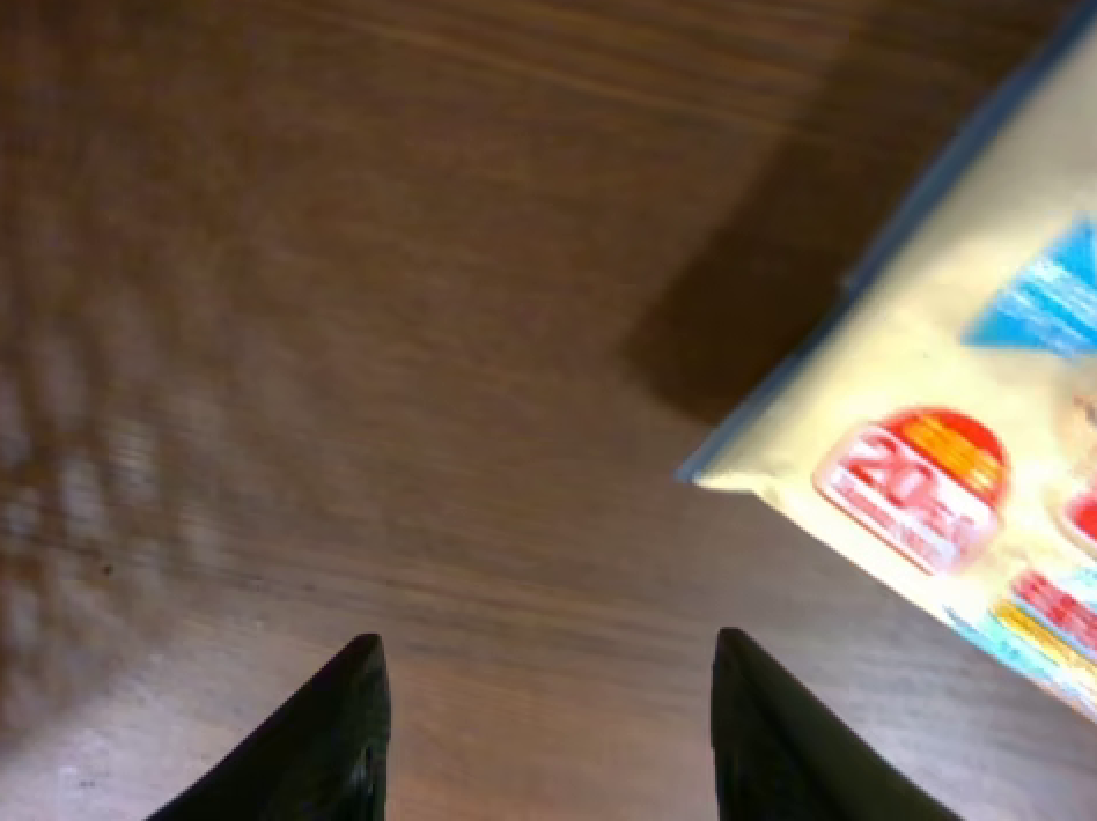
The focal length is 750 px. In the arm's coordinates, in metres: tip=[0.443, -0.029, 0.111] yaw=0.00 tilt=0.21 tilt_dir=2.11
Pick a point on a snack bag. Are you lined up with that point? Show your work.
Snack bag: at (1019, 435)
Spot straight below the gripper: (599, 412)
Gap right in the picture ≈ 0.094 m
Gap up in the picture ≈ 0.009 m (measured in the arm's xy plane; from this camera angle, the point appears below the landing spot)
Picture right, in the arm's axes = (cos(yaw), sin(yaw)) = (cos(0.00), sin(0.00)) = (1.000, 0.000)
Picture up, in the arm's axes = (-sin(yaw), cos(yaw)) = (0.000, 1.000)
Move = gap right × picture right + gap up × picture up = 0.094 × (1.000, 0.000) + 0.009 × (0.000, 1.000) = (0.094, 0.009) m
New position = tip + move = (0.443, -0.029) + (0.094, 0.009) = (0.537, -0.020) m
Distance to move = √(0.094² + 0.009²) = 0.094 m
Lined up (within 0.02 m)? 0.094 ≥ 0.02, so no
